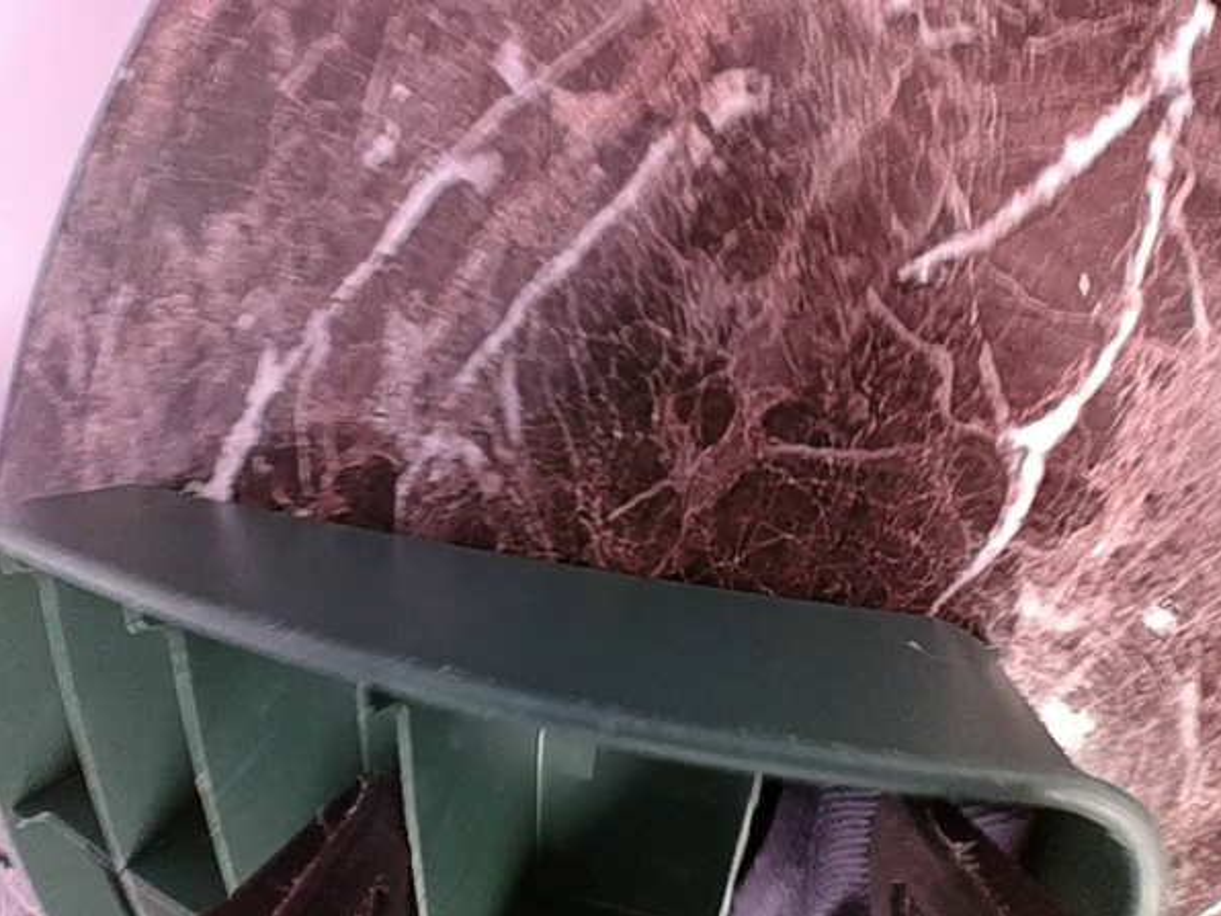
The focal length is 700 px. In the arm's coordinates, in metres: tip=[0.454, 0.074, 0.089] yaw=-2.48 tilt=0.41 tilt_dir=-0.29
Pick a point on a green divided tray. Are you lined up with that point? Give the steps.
Green divided tray: pixel (207, 664)
Going straight down, the gripper lands at: (712, 670)
Offset right in the picture ≈ -0.100 m
Offset up in the picture ≈ 0.010 m
Picture right, in the arm's axes = (cos(yaw), sin(yaw)) = (cos(-2.48), sin(-2.48)) = (-0.789, -0.614)
Picture up, in the arm's axes = (-sin(yaw), cos(yaw)) = (0.614, -0.789)
Move = offset right · picture right + offset up · picture up = -0.100 · (-0.789, -0.614) + 0.010 · (0.614, -0.789) = (0.085, 0.054) m
Goal = tip + move = (0.454, 0.074) + (0.085, 0.054) = (0.539, 0.128) m
Distance to move = √(0.085² + 0.054²) = 0.101 m
Lined up (within 0.02 m)? 0.101 ≥ 0.02, so no
